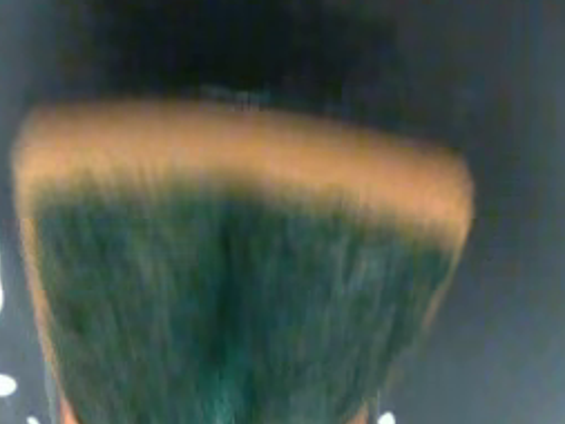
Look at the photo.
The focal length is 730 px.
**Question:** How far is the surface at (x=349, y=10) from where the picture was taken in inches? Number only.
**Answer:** 4.0

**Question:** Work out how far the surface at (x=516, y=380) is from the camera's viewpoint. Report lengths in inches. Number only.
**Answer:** 4.7

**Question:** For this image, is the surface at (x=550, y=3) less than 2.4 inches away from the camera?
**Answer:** No.

